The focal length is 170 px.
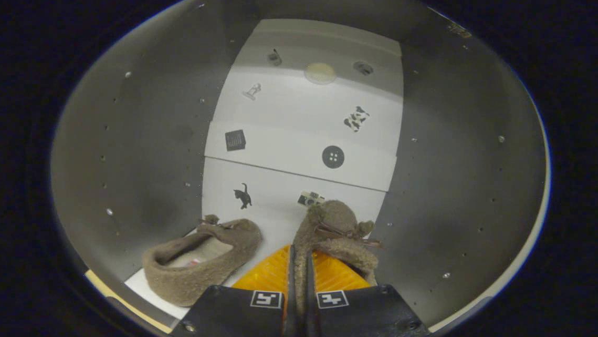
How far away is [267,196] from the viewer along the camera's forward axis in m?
0.294

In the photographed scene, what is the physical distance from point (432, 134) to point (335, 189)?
0.192m

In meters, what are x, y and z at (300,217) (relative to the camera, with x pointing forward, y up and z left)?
(0.295, -0.101, -0.002)

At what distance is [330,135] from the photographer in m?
0.286

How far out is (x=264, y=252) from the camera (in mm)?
289

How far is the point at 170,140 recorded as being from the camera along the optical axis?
187 millimetres

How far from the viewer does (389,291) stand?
0.055 meters

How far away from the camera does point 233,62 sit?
27.2 cm

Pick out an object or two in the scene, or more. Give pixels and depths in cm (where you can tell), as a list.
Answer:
- white back panel (303, 145): 28.7 cm
- shoe cabinet (135, 161)
- black cat (243, 195): 29.5 cm
- round black button (333, 156): 28.7 cm
- pale round disc (319, 72): 27.9 cm
- dark square (235, 140): 28.7 cm

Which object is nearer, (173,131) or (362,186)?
(173,131)

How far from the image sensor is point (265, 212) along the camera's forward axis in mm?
296

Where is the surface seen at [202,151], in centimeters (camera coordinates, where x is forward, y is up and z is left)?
(27.9, 4.0, 17.6)

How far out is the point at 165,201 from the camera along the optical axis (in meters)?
0.192

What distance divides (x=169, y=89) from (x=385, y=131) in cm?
34.9

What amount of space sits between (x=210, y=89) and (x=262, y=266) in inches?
12.01

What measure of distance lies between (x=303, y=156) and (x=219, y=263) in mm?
221

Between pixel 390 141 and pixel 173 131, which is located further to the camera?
pixel 390 141
